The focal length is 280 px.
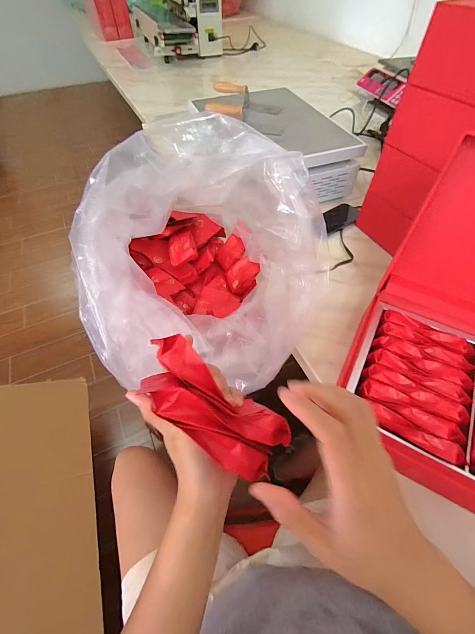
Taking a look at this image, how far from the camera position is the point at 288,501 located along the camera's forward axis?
18.9cm

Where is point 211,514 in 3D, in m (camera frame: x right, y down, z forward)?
(-0.022, 0.169, 0.244)

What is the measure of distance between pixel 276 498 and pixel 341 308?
42.6cm

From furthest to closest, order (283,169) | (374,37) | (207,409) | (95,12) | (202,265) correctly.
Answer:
(95,12) > (374,37) > (202,265) > (283,169) > (207,409)

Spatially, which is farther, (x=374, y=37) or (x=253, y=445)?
(x=374, y=37)

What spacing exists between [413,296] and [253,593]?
1.584 ft

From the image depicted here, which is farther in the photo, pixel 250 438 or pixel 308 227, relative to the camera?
pixel 308 227

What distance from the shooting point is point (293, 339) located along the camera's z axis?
43.9 cm

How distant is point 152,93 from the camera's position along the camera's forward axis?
1.49 m

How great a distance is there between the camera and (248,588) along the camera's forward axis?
0.37 m

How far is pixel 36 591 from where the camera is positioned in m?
0.51

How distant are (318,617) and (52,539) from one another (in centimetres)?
51.3

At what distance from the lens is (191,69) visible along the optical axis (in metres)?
1.53

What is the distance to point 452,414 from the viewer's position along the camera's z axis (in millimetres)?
368

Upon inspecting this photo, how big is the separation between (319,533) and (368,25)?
2.30 metres

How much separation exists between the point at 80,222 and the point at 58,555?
0.64 m

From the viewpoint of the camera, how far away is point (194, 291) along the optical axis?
1.949ft

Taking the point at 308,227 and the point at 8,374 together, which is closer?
the point at 308,227

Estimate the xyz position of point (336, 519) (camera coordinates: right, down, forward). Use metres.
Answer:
(0.062, 0.127, 0.179)

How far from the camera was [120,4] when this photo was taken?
174.1 centimetres

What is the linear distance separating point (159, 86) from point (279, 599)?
6.593 ft

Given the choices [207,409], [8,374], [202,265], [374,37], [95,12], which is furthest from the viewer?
[95,12]

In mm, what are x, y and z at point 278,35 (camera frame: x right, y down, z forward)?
(249, -1711, 1716)
